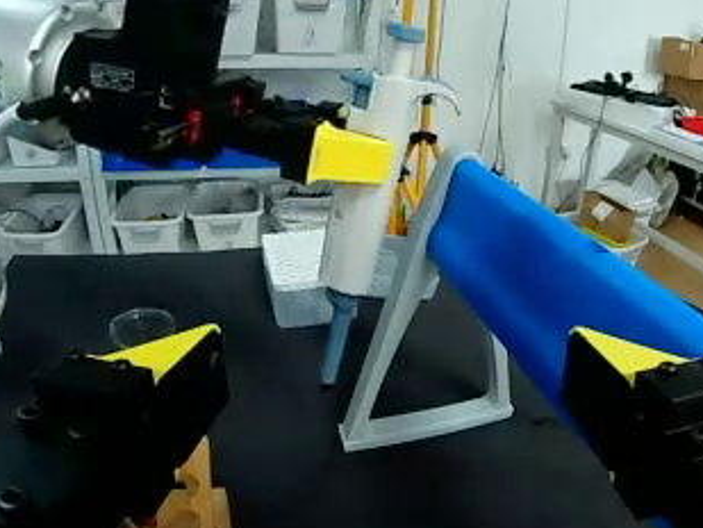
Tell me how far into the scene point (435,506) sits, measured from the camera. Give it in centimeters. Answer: That's 35.9 cm.
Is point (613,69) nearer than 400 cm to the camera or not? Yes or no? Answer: Yes
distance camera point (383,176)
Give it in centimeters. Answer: That's 22.8 cm.
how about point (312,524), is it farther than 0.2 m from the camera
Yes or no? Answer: Yes
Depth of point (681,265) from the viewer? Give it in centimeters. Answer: It's 215.3 cm away.
